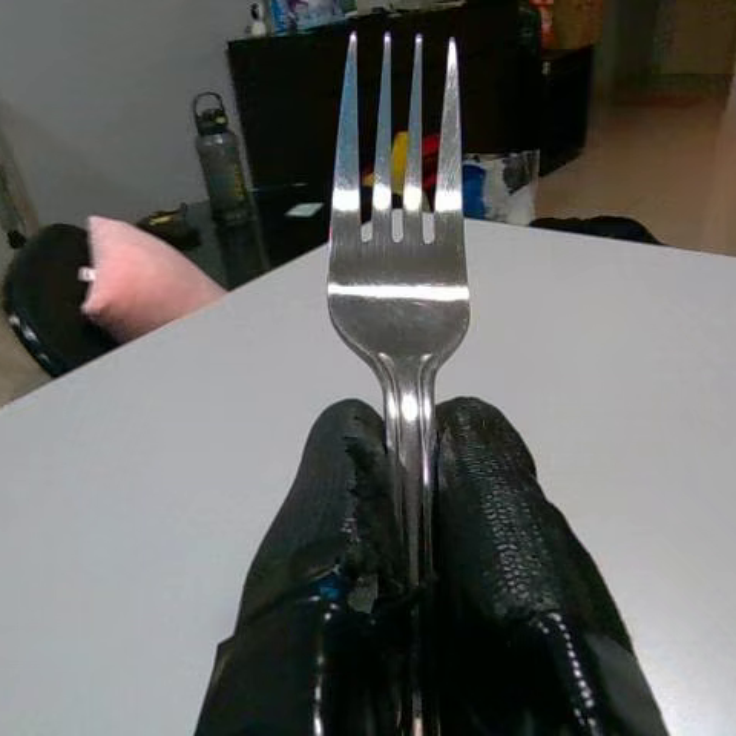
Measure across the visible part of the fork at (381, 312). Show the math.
Real size ≈ 2.5 cm
Endpoints: (330, 312), (468, 312)
Apparent size = 468 - 330 = 138 px
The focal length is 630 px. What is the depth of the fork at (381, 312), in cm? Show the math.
Distance from the camera = focal length × real size / apparent size = 630 × 2.5 / 138 = 11.4 cm
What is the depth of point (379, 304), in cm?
11.5
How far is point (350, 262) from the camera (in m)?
0.12
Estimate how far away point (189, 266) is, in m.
0.88
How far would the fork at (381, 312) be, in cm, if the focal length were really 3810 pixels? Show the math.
Distance from the camera = focal length × real size / apparent size = 3810 × 2.5 / 138 = 69.0 cm
